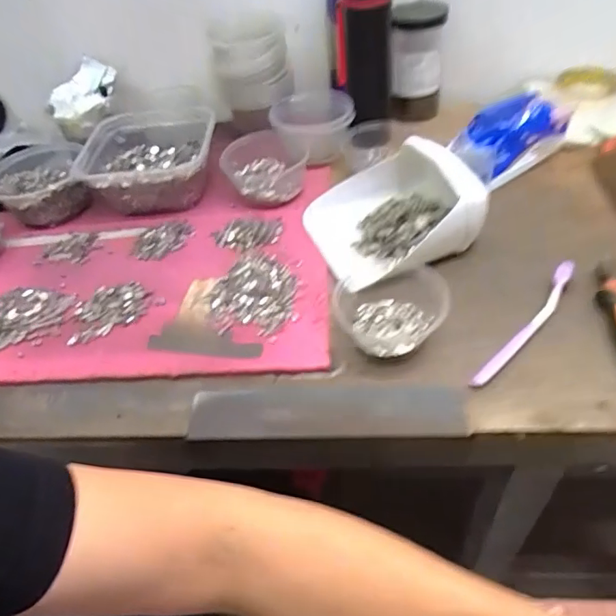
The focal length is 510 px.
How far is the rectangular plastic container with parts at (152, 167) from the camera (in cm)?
73.1
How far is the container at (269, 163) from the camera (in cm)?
68.4
